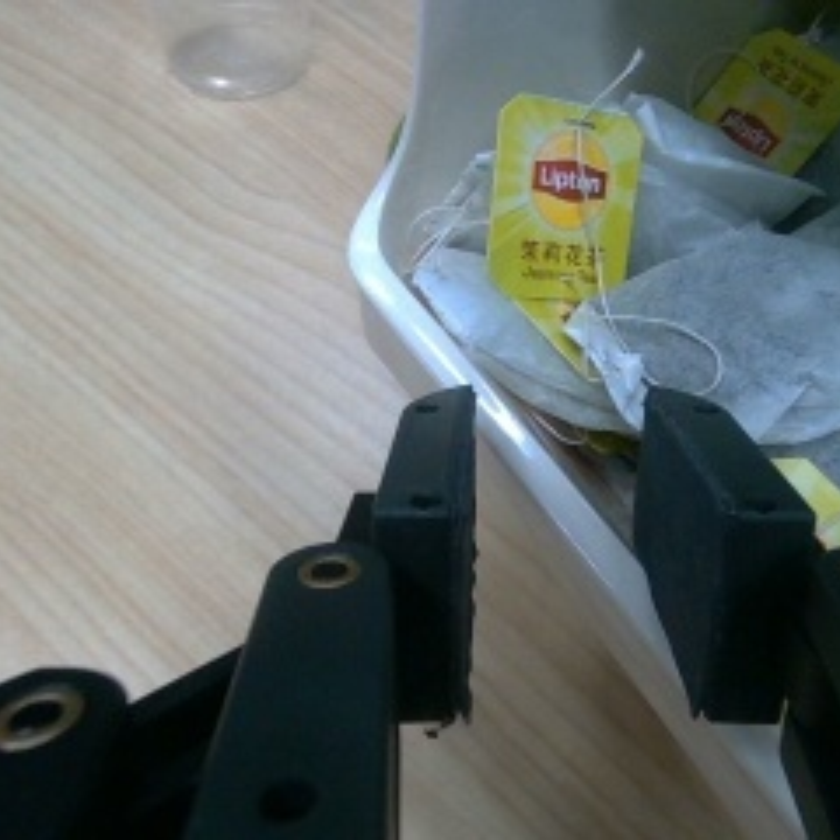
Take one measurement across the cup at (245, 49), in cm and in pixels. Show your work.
True span ≈ 5.0 cm
Opposite edges: (166, 49), (309, 49)
Span in pixels = 309 - 166 = 143 px
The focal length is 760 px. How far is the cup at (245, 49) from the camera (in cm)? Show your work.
Distance = focal length · true span / span in pixels = 760 · 5.0 / 143 = 26.6 cm
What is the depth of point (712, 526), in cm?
7.4
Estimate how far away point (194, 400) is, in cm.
18.5
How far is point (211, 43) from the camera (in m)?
0.269
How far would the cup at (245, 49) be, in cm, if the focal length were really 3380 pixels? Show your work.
Distance = focal length · true span / span in pixels = 3380 · 5.0 / 143 = 118.2 cm
